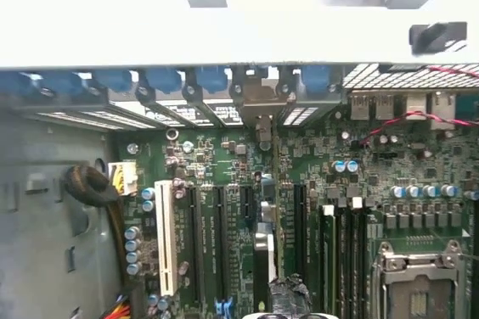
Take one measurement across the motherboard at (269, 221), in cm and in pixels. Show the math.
Real span ≈ 27.5 cm
Edges: (125, 221), (474, 223)
Span in pixels = sqrt((474 - 125)^2 + (223 - 221)^2) = 349 px
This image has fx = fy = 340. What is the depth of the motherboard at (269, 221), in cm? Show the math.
Depth = focal length * real span / span in pixels = 340 * 27.5 / 349 = 26.8 cm
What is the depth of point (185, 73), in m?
0.141
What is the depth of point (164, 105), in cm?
15.6
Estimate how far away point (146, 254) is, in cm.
25.8
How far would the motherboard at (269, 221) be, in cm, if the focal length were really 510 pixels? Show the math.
Depth = focal length * real span / span in pixels = 510 * 27.5 / 349 = 40.2 cm
